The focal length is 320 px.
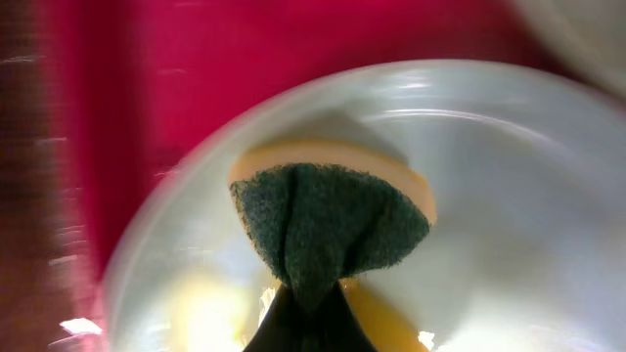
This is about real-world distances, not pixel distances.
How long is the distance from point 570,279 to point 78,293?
16.8cm

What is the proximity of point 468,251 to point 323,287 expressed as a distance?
0.053 meters

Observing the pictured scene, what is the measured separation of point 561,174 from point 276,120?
0.294 feet

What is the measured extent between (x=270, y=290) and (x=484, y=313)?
0.073 m

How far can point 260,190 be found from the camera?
93 millimetres

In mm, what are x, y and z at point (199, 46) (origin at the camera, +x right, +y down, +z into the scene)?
(-36, -40, 98)

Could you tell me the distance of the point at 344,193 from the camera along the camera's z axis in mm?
94

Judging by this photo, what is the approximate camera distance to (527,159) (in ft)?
0.315

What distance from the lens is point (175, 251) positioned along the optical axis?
0.101m

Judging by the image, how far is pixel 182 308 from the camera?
4.03 inches

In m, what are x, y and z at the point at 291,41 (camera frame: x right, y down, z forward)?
(-0.007, -0.042, 0.098)

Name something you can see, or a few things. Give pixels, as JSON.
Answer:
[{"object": "green-and-yellow sponge", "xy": [328, 230]}]

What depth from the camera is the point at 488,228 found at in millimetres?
102

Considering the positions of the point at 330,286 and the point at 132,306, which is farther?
the point at 132,306

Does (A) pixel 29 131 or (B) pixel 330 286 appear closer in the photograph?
(B) pixel 330 286

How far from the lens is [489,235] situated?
10.2 cm

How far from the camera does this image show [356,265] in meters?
0.098

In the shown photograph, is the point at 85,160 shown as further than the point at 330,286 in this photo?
Yes
